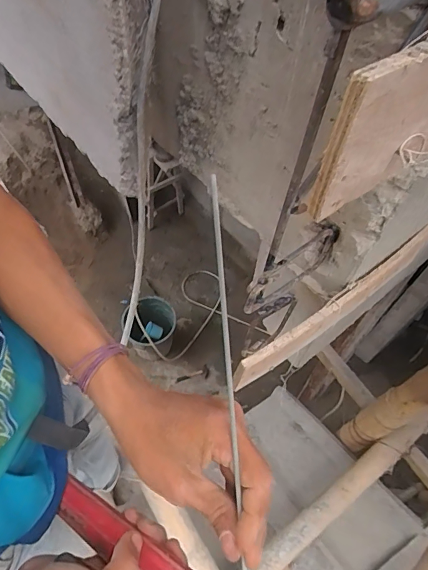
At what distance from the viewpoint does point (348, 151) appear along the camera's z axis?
240 mm

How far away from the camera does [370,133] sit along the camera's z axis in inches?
9.55

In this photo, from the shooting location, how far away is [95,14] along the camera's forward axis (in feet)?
1.459

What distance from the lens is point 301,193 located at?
0.406m

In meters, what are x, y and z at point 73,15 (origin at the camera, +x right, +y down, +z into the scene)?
(-0.190, -0.365, 0.501)

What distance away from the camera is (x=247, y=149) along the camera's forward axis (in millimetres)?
585

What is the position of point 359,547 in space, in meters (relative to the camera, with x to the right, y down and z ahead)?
(0.420, 0.766, 1.301)

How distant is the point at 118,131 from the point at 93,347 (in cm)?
41.3

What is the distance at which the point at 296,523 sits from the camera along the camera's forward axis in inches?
48.72

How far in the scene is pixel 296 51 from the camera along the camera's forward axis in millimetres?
412

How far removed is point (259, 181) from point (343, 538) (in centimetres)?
121.1

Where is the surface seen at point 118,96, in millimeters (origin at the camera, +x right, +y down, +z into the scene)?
(-134, -265, 529)

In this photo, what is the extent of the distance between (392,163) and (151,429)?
255 mm

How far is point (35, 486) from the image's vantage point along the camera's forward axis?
368mm

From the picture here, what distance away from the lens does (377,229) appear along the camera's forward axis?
0.481 metres

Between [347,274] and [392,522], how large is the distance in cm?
112.2

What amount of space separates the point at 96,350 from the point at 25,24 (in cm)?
67.7

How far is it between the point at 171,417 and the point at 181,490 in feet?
0.150
